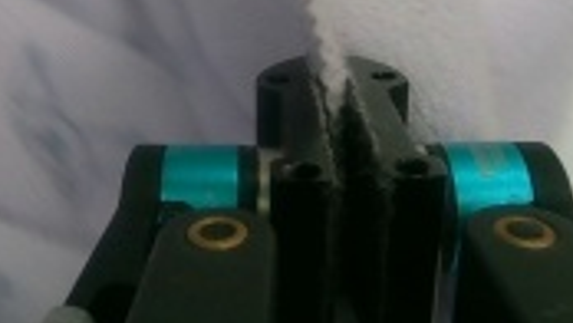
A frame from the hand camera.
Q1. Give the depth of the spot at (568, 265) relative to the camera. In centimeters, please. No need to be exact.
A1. 7 centimeters

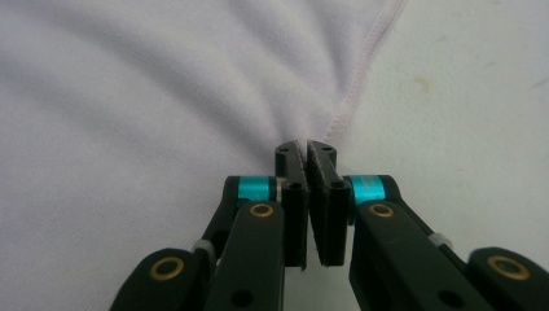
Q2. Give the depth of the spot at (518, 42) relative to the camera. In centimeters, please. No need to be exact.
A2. 14 centimeters

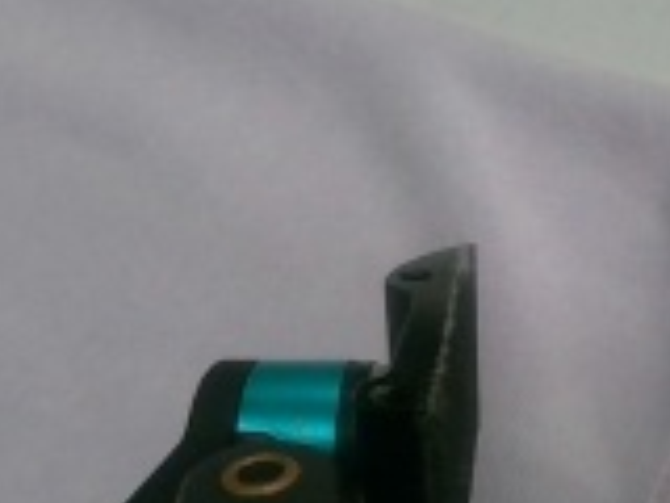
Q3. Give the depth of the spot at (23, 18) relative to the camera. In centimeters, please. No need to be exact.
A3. 27 centimeters

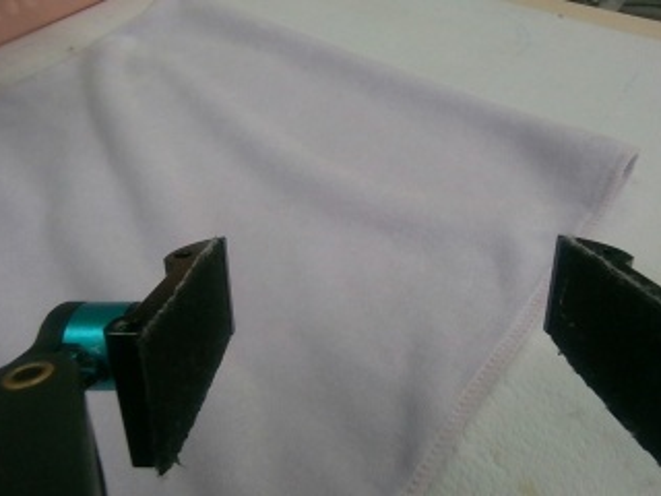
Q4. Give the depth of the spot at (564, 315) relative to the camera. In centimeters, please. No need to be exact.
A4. 9 centimeters

